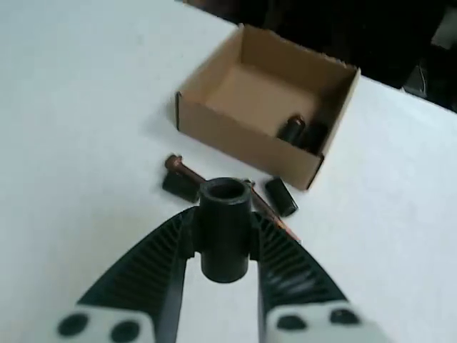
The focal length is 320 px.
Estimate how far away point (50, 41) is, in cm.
40.7
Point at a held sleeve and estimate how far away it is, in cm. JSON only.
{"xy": [223, 227], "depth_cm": 12.2}
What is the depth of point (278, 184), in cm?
30.2
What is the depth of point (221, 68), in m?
0.382
